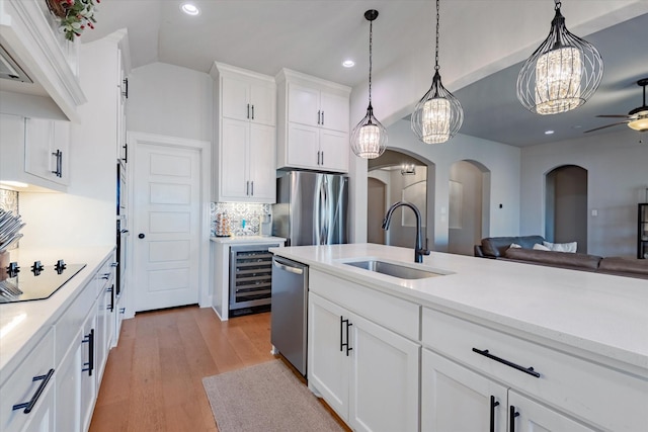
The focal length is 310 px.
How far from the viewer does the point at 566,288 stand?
4.03 ft

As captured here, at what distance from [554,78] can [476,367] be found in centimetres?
160

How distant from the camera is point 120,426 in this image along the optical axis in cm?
179

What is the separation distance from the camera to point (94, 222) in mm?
2604

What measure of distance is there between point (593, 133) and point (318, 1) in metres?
6.72

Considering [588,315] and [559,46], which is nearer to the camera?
[588,315]

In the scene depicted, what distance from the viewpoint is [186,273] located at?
4.02m

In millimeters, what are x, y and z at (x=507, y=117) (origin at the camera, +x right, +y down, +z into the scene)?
(3198, -1709, 5340)

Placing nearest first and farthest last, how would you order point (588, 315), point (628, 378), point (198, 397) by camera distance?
point (628, 378) < point (588, 315) < point (198, 397)

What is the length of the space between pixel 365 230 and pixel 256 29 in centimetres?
279

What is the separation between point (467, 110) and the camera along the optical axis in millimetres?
5047

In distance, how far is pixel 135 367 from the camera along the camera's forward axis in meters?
2.45

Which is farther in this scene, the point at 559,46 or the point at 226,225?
the point at 226,225

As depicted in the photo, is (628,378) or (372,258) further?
(372,258)

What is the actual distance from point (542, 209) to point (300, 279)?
7.48m

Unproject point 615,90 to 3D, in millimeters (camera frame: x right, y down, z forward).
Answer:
(3980, -1716, 4195)

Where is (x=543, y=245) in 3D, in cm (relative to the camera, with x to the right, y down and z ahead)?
(346, 46, 485)

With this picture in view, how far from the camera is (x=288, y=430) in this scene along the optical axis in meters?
1.75

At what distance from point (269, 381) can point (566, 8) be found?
3.37m

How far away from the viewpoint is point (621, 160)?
6.29m

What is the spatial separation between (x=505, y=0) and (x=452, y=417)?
2996mm

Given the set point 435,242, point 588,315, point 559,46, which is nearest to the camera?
point 588,315

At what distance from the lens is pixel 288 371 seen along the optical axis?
7.85ft
